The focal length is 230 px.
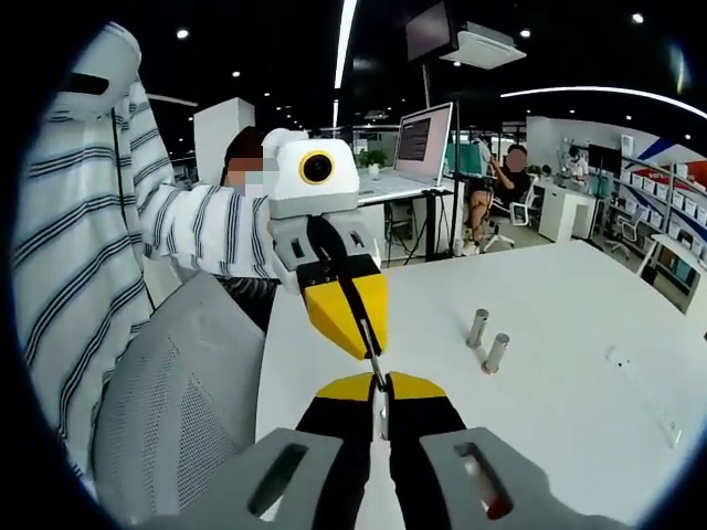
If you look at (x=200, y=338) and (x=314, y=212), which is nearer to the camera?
(x=314, y=212)

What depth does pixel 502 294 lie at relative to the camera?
1.442ft

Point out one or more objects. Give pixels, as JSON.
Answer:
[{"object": "cotter pin", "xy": [378, 370]}]

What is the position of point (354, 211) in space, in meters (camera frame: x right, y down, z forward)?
(-0.012, -0.053, 0.204)

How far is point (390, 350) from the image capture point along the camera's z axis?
1.118 feet

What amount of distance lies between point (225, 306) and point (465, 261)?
554 mm

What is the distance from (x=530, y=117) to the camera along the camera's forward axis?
376.0 centimetres

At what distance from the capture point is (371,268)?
15.1cm

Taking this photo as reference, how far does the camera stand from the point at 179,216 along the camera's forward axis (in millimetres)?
221

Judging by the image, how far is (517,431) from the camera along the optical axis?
0.189 meters

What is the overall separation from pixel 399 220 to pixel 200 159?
4.203m

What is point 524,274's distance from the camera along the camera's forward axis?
0.503m

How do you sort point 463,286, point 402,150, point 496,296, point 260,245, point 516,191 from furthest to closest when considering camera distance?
1. point 516,191
2. point 402,150
3. point 463,286
4. point 496,296
5. point 260,245

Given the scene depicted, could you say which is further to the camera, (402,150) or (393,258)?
(393,258)

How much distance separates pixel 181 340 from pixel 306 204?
9.59 inches

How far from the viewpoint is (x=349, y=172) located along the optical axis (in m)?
0.174

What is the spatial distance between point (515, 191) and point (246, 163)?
2345mm

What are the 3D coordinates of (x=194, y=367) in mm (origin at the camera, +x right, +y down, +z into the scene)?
(-224, 125, 223)
